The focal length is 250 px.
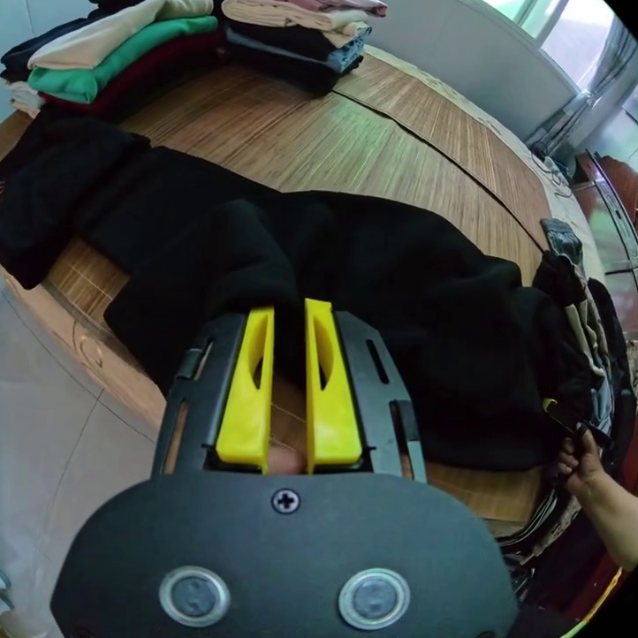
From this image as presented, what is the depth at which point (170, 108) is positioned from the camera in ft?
1.052

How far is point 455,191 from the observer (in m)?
0.463

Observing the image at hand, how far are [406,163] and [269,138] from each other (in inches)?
10.94

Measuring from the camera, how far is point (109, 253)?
215 mm

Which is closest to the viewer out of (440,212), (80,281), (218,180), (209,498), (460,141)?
(209,498)

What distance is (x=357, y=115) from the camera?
17.81 inches

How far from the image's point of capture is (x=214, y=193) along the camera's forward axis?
0.274m

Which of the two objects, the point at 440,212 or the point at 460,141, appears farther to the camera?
the point at 460,141

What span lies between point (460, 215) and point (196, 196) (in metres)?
0.486

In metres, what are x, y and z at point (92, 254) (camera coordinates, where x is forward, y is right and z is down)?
(0.217, -0.278, -0.079)

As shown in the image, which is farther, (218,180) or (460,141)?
(460,141)

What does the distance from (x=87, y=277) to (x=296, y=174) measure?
33.0 centimetres

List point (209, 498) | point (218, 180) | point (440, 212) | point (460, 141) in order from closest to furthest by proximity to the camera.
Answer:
1. point (209, 498)
2. point (218, 180)
3. point (440, 212)
4. point (460, 141)

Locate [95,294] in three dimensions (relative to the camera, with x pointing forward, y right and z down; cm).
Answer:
(20.9, -25.3, -2.5)

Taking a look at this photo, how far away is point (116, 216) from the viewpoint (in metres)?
0.223

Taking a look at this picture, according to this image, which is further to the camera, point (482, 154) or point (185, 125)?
point (482, 154)

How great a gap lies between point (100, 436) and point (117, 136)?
800mm

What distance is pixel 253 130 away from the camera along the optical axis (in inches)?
13.85

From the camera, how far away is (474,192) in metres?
0.491

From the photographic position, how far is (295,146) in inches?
14.41

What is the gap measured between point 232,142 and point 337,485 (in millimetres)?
457

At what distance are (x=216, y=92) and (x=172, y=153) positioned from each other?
0.271 m

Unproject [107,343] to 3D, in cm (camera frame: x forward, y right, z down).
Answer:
(20.3, -22.4, 2.9)
